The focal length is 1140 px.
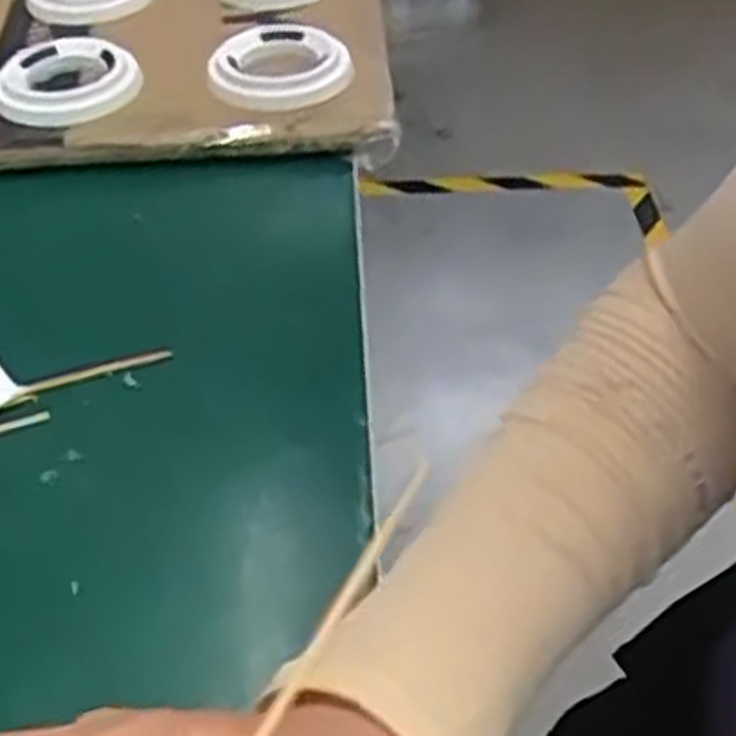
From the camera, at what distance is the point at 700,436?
35.6 cm

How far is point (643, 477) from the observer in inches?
13.79

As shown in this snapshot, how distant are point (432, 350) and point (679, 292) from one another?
163.5 cm

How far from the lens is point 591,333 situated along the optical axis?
37.2 cm

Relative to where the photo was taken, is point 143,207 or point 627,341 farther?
point 143,207

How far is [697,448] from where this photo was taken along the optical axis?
14.07 inches

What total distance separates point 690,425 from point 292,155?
0.26 m

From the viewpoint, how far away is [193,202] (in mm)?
566

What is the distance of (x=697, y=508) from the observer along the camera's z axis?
36.4 cm

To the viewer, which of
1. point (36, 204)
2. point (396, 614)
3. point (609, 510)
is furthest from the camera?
point (36, 204)

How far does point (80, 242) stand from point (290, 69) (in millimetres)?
136

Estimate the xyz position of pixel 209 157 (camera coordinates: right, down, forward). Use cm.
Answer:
(-7.7, -10.2, 54.7)

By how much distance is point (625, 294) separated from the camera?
1.242ft

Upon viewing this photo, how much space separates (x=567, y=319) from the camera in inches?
79.54

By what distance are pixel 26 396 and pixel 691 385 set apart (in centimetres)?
24.0

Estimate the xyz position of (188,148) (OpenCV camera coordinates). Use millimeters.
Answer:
(-86, -105, 538)

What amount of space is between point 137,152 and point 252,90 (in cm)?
6.4

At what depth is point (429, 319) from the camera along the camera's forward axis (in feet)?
6.47

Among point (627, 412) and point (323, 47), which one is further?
point (323, 47)

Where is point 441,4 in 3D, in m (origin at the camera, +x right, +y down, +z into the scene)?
(0.176, -0.868, 2.683)

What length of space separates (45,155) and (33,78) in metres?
0.05

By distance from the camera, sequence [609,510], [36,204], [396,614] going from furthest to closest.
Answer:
[36,204] > [609,510] > [396,614]

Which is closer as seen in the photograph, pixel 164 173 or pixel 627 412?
pixel 627 412
